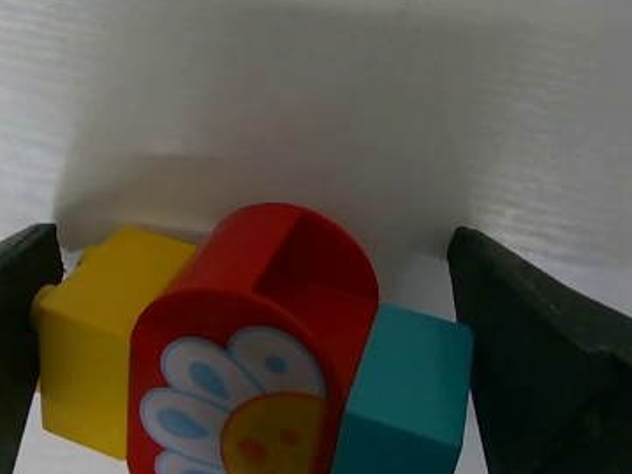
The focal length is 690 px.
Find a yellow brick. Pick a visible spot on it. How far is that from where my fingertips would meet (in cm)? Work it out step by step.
Where the fingertips would meet: at (253, 244), depth ≈ 14.9 cm
Yellow brick: at (87, 314), depth ≈ 11.8 cm
Ahead = object depth - fingertip depth = 11.8 - 14.9 = -3.1 cm
Right of the fingertips ≈ -2.7 cm
Down from the fingertips ≈ 0.8 cm
Total distance = √(ahead² + right² + down²) = √((-3.1)² + (-2.7)² + 0.8²) = 4.2 cm
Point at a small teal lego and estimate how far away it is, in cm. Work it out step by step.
Pixel: (404, 414)
Edge pixels: (341, 423), (458, 452)
Apparent size = √((458 - 341)² + (452 - 423)²) = 121 px
Physical size ≈ 1.7 cm
Depth = focal length × physical size / apparent size = 690 × 1.7 / 121 = 9.7 cm
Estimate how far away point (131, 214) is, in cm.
14.4
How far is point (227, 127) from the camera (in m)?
0.14
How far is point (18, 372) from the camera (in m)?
0.12
